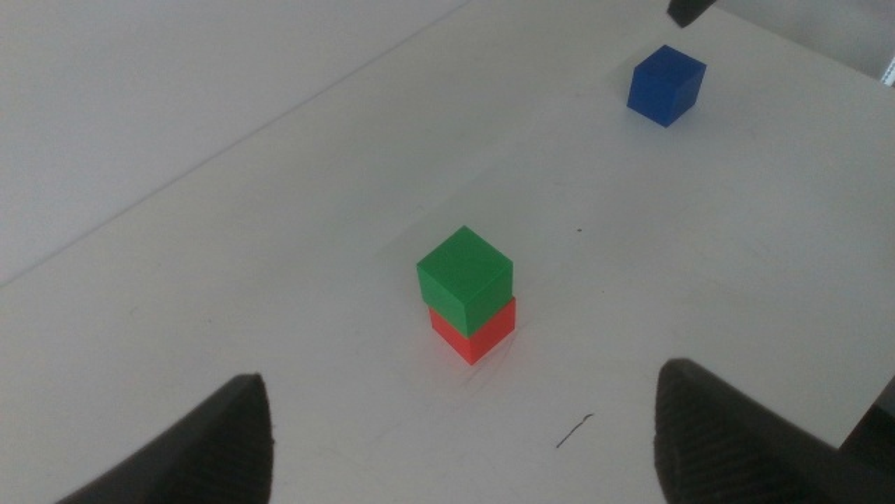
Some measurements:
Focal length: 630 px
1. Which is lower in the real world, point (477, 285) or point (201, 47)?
point (477, 285)
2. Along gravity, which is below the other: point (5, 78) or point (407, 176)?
point (407, 176)
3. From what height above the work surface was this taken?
46.6 centimetres
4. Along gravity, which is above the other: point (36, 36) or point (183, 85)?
point (36, 36)
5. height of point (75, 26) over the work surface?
20.5 centimetres
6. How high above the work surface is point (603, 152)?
0.0 centimetres
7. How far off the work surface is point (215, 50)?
12.6 centimetres
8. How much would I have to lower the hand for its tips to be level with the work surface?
35.3 centimetres
